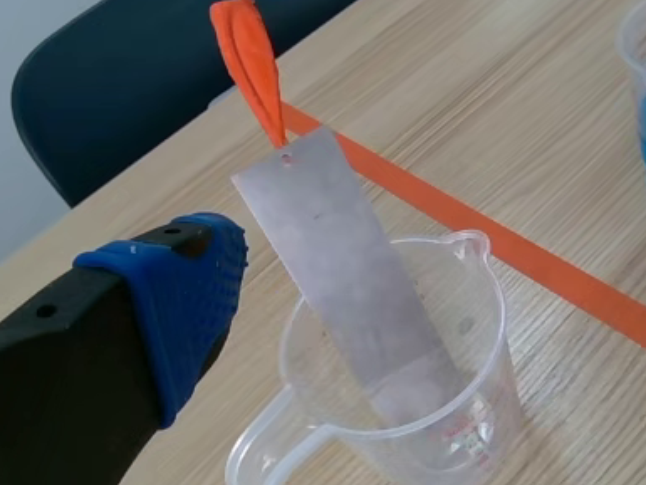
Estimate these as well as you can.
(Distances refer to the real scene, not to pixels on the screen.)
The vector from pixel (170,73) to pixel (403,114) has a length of 29.2 centimeters.
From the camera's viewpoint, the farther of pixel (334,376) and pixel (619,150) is pixel (619,150).
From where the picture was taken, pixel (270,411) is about 25.2 centimeters away.
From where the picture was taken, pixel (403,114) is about 49.0 centimeters away.
